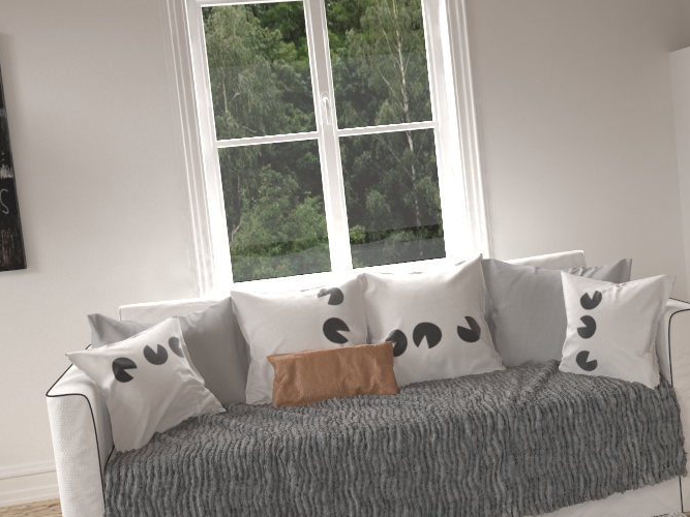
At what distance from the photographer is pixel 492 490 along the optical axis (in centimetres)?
269

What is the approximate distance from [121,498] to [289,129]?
1843mm

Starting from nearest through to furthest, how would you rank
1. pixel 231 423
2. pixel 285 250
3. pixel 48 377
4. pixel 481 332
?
pixel 231 423
pixel 481 332
pixel 48 377
pixel 285 250

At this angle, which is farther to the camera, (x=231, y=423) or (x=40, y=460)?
(x=40, y=460)

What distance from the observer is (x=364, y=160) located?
3.97 meters

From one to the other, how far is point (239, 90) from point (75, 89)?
2.17ft

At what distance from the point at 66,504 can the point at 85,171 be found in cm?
148

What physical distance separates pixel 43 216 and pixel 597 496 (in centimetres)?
230

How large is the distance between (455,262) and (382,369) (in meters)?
1.17

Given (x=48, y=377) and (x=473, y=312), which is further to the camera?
(x=48, y=377)

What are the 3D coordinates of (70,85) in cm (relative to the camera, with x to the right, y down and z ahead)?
(-105, -67, 361)

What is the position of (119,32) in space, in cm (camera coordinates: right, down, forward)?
(-87, -88, 361)

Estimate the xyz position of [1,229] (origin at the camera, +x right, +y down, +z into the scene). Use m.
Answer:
(-1.30, -0.11, 3.59)

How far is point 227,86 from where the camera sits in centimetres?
388

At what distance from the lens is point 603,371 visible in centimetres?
287

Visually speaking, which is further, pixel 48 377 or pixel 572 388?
pixel 48 377

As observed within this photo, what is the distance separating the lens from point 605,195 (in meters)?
3.90

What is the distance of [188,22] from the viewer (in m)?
3.80

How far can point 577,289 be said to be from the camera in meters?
2.95

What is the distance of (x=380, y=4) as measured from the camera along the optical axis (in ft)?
12.9

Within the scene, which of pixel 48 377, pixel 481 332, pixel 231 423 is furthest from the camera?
pixel 48 377

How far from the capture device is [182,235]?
371 cm

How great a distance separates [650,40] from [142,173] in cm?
221
